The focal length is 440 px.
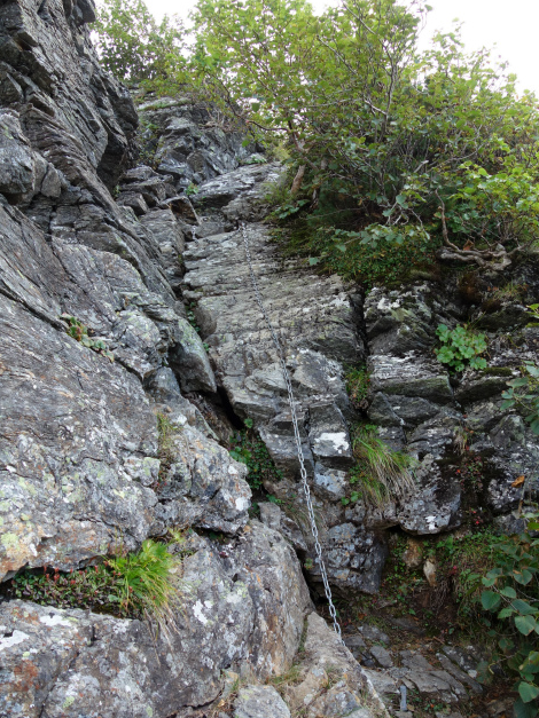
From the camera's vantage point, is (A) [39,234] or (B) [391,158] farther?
(B) [391,158]

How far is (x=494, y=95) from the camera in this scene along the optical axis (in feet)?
22.9

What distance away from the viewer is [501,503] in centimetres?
486

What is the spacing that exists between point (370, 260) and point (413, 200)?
1.16 m

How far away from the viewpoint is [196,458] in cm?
420

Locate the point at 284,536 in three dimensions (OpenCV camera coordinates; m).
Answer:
(0.17, 1.95, 4.86)

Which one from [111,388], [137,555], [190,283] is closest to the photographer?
[137,555]

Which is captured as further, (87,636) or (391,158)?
(391,158)

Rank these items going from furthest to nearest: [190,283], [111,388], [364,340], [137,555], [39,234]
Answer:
[190,283], [364,340], [39,234], [111,388], [137,555]

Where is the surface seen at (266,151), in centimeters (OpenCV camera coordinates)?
(-10, -757, 1615)

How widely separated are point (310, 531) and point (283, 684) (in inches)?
73.0

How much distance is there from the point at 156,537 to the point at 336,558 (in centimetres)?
234

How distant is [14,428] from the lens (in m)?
3.00

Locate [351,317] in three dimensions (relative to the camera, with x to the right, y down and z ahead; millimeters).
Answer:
(1272, -640, 6854)

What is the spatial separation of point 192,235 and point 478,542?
862cm

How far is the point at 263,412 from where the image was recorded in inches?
230

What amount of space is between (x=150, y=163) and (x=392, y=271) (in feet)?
29.8

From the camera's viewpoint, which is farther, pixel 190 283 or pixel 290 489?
pixel 190 283

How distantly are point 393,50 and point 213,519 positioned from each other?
733 cm

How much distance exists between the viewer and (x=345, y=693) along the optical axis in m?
3.15

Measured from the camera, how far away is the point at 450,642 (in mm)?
4416

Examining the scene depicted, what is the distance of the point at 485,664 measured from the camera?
3.94 meters

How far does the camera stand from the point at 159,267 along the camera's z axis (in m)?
7.89
